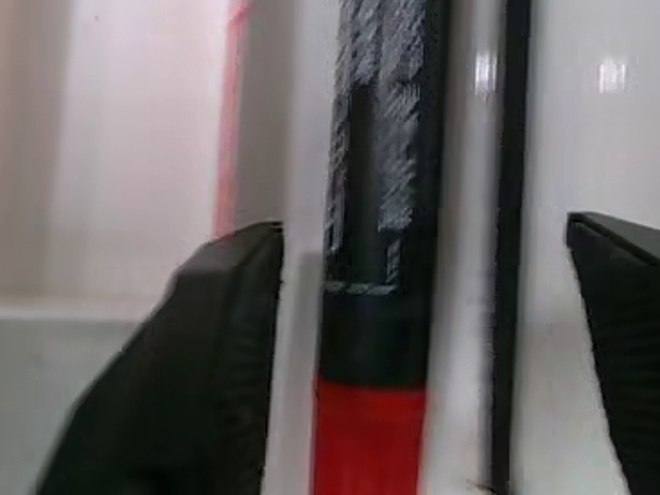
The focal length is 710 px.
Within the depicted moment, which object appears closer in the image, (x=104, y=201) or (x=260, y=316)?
(x=260, y=316)

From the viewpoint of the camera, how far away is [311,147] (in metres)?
0.12

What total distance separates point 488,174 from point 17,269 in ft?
0.26

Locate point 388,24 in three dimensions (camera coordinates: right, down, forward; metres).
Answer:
(0.009, -0.034, 0.105)

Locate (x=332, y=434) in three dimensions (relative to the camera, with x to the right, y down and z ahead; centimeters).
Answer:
(0.1, 2.9, 11.3)

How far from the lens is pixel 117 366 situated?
7.0 centimetres

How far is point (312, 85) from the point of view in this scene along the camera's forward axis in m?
0.12

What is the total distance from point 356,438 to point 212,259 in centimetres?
4.0

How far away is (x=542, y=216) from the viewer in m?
0.12

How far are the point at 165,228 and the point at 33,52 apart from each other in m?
0.04

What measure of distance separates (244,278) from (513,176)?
5.6 centimetres

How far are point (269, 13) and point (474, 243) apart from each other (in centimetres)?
5.3

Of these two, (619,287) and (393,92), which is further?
(393,92)

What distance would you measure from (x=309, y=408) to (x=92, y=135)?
59 millimetres

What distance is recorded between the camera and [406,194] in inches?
4.21

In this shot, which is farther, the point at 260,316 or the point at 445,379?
the point at 445,379

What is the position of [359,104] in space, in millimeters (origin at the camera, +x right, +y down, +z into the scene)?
(5, -22, 107)

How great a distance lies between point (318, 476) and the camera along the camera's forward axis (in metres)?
0.12

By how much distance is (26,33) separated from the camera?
4.66 inches

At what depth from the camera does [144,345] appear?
7.1 centimetres

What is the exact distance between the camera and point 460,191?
0.395ft
